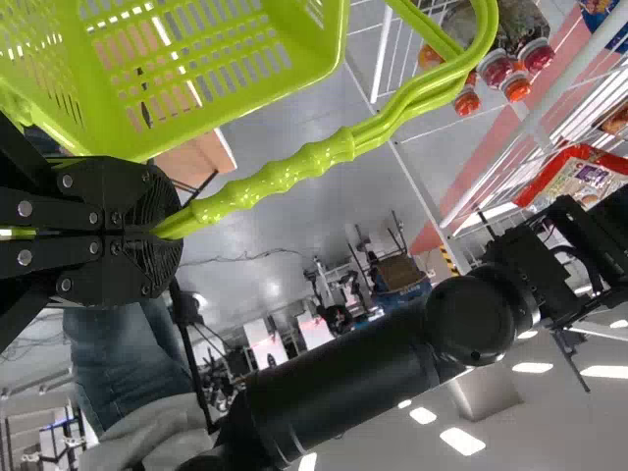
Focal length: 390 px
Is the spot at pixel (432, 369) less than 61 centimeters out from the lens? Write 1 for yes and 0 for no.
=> 1
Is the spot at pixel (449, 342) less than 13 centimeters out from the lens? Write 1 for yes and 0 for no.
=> 0
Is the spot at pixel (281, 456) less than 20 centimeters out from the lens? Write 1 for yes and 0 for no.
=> 0
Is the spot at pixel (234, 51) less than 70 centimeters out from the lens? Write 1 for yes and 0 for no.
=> 1
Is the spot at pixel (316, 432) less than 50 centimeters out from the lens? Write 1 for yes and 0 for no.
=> 1
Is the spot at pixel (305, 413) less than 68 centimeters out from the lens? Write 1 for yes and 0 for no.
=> 1
